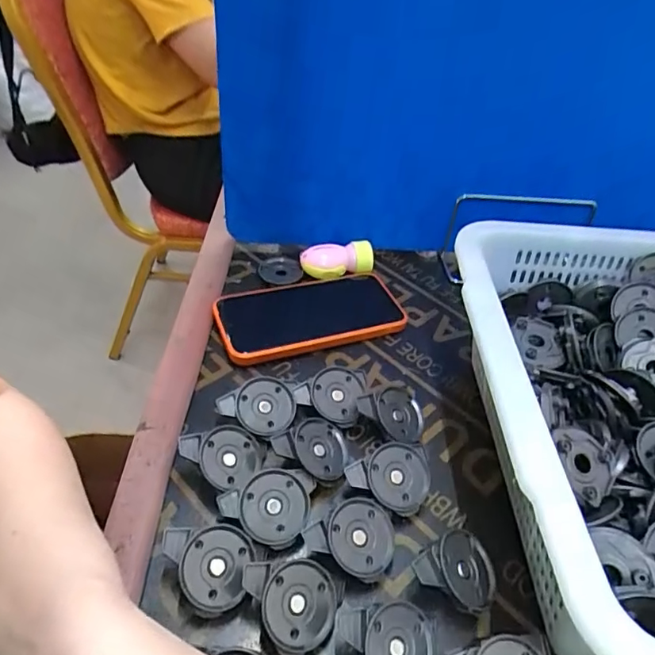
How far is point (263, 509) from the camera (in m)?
0.309
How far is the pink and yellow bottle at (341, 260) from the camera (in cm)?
50.9
